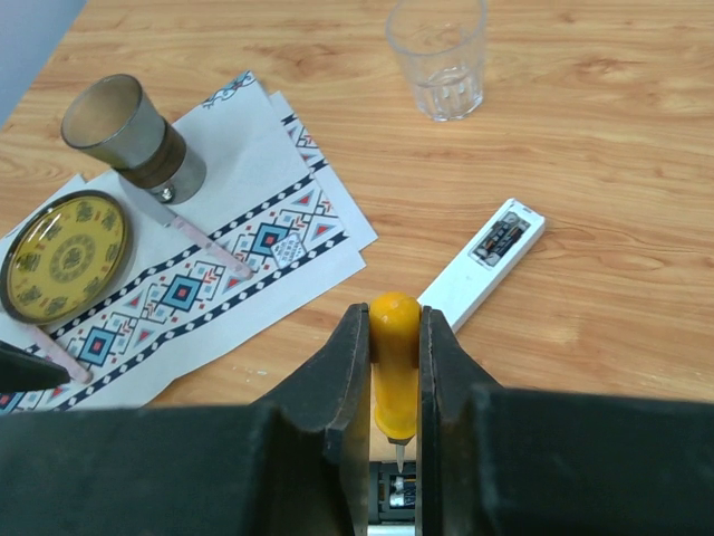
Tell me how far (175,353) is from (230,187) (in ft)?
0.572

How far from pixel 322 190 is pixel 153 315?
0.640ft

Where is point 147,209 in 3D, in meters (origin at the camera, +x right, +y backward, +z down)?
(-0.217, -0.515, -0.061)

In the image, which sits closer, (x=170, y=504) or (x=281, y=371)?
(x=170, y=504)

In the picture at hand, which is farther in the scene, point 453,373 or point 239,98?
point 239,98

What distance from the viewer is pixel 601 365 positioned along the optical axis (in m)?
0.321

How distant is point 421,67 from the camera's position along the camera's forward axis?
1.266ft

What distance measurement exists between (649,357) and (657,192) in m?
0.133

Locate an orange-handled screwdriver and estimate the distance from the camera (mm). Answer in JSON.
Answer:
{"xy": [395, 374], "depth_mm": 144}

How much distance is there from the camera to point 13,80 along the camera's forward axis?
0.719m

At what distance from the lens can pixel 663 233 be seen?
0.343 m

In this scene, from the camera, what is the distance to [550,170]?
394mm

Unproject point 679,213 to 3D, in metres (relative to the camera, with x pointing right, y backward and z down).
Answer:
(0.246, -0.345, -0.041)

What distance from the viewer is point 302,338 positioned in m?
0.404

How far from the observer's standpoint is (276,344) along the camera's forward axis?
411 millimetres

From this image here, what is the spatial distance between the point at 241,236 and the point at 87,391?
19.5cm

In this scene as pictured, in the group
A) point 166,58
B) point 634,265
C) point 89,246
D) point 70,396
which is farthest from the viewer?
point 166,58

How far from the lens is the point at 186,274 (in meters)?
0.469
